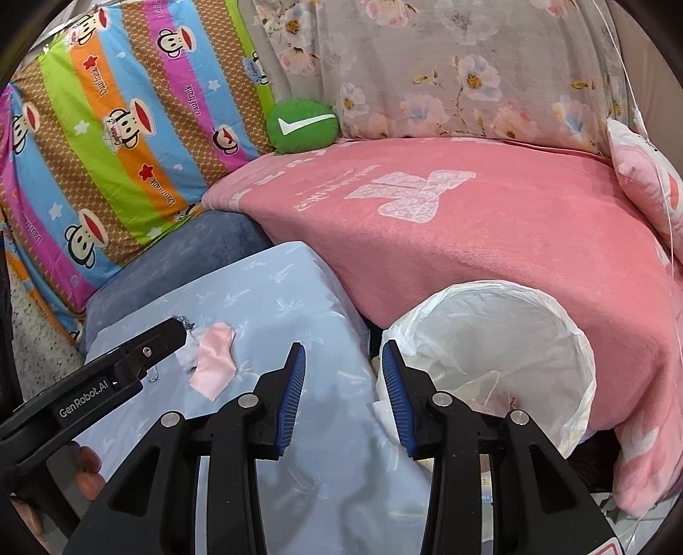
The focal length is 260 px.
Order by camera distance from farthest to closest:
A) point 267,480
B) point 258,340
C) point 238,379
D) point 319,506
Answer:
point 258,340 > point 238,379 > point 267,480 > point 319,506

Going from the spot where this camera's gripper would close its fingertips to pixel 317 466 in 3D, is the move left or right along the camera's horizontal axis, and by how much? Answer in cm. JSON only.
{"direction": "left", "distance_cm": 2.5}

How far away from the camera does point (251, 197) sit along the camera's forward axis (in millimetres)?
754

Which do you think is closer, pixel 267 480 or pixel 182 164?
pixel 267 480

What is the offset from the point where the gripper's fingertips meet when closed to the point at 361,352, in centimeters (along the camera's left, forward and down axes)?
(-2.1, 17.9, 4.1)

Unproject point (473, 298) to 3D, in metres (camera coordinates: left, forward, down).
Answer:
(-0.173, 0.321, 0.015)

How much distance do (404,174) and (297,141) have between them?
0.76m

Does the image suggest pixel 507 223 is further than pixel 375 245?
No

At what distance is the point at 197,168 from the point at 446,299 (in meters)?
1.09

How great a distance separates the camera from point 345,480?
190 millimetres

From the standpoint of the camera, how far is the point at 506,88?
0.53 m

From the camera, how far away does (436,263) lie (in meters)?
0.38

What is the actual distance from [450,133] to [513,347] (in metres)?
0.85

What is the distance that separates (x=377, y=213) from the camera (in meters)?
0.45

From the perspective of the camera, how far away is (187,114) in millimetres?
758

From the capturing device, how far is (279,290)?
1.414ft

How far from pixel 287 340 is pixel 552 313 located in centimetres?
34.4

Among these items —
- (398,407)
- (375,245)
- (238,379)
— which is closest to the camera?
(398,407)

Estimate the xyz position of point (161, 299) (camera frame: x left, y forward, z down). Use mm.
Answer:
(426, 514, 29)

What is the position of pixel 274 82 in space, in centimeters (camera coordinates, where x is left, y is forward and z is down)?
(34.8, 100.1, -103.0)

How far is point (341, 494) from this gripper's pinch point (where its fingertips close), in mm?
155

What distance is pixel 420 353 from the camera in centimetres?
32.5

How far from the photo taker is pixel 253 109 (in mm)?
1010

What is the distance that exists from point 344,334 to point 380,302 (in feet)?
0.65

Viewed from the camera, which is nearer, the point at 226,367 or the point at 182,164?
the point at 226,367

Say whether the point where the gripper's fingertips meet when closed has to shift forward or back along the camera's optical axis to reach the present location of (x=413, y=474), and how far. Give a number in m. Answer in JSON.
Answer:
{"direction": "forward", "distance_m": 0.052}

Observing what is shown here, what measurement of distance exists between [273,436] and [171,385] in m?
0.36
